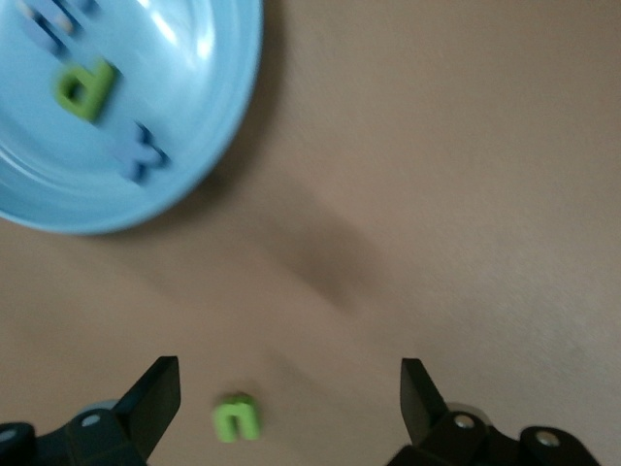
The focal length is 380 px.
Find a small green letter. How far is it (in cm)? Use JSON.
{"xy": [236, 416], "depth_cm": 22.4}
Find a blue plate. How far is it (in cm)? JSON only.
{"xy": [184, 55], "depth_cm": 18.6}
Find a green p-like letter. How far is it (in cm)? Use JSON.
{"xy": [82, 89], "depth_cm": 19.2}
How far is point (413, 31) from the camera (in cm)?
17.9
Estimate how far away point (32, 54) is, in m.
0.19
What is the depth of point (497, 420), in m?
0.21
